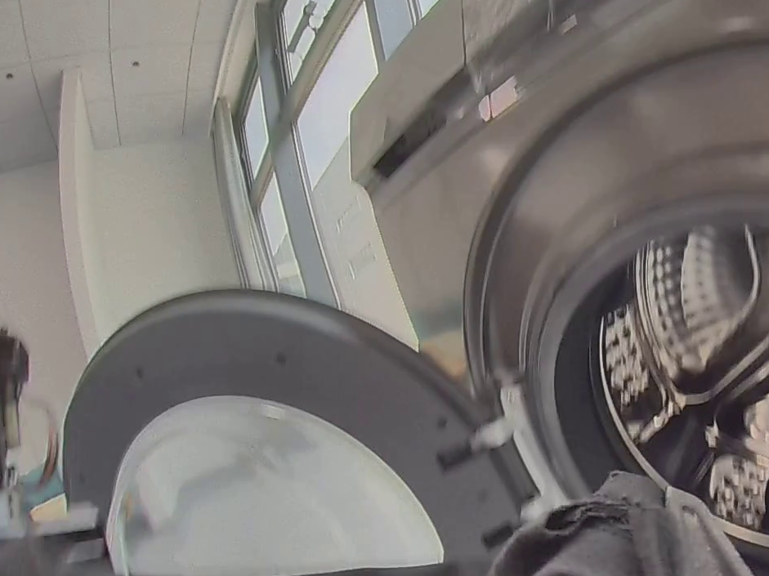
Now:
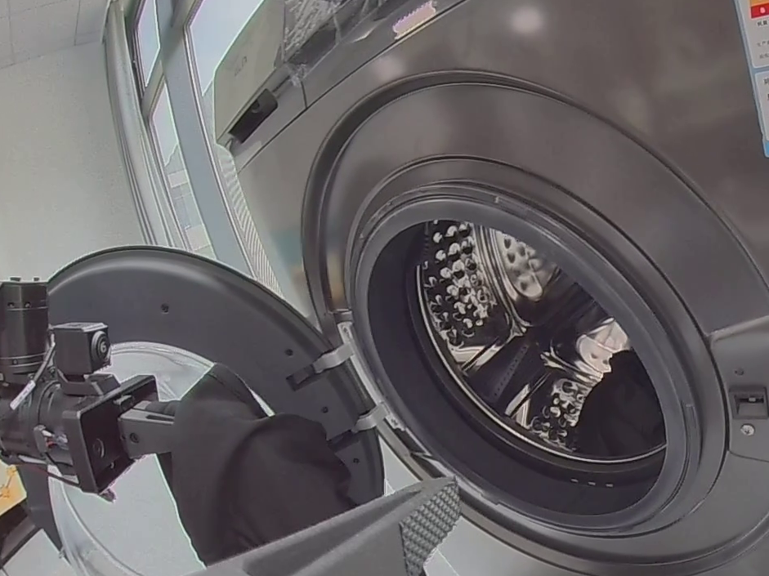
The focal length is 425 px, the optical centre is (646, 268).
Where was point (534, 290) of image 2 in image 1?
[698, 358]
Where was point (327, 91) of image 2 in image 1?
[528, 88]
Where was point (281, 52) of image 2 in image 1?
[459, 55]
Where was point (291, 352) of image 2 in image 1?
[444, 424]
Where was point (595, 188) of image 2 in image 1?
out of view
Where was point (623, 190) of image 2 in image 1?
out of view
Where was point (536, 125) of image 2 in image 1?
out of view
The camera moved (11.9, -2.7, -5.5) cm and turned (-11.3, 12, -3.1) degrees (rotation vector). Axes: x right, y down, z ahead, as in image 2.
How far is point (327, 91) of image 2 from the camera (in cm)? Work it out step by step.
In image 1: (528, 88)
Lens distortion: too large to triangulate
Depth ≈ 24.2 cm
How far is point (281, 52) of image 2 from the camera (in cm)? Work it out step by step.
In image 1: (459, 55)
Lens distortion: too large to triangulate
Depth ≈ 23.6 cm
